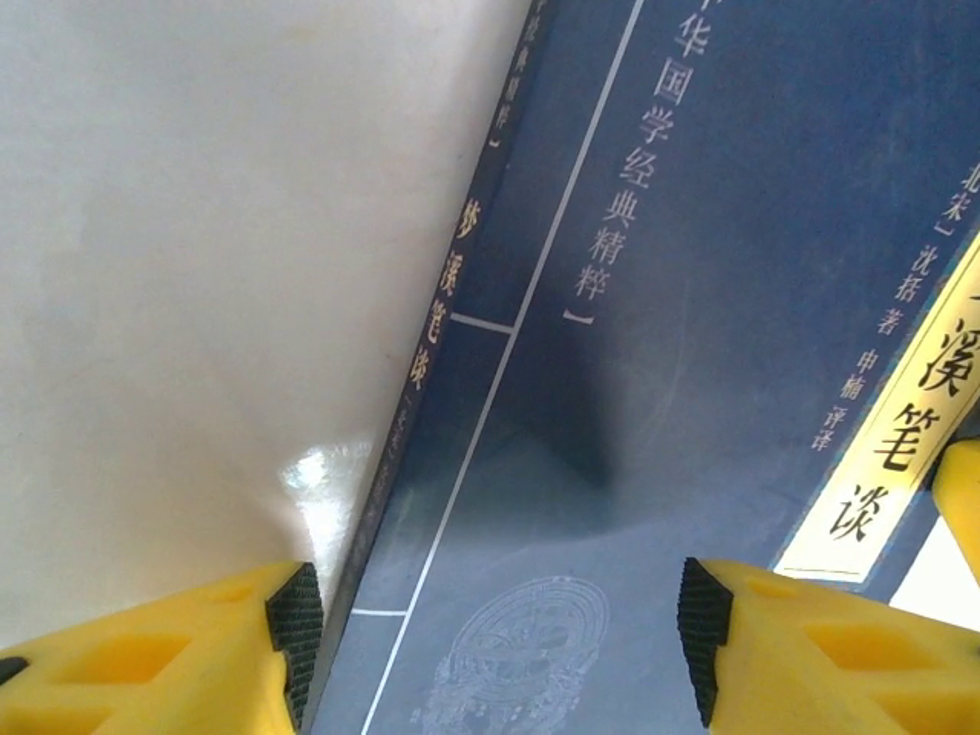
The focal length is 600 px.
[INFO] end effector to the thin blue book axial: 2.3 cm
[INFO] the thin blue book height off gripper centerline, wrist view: up 3.2 cm
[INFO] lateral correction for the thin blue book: right
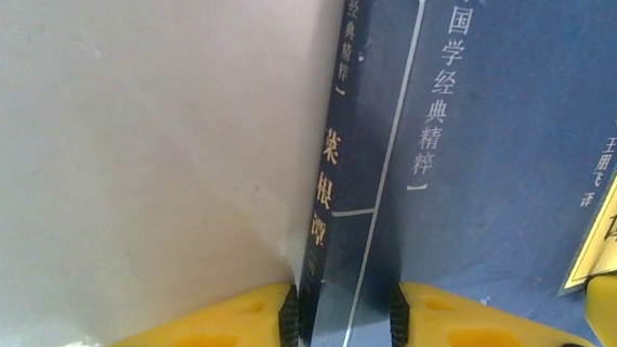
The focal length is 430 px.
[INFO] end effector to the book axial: 1.0 cm
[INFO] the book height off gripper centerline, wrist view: up 3.3 cm
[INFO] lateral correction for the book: right
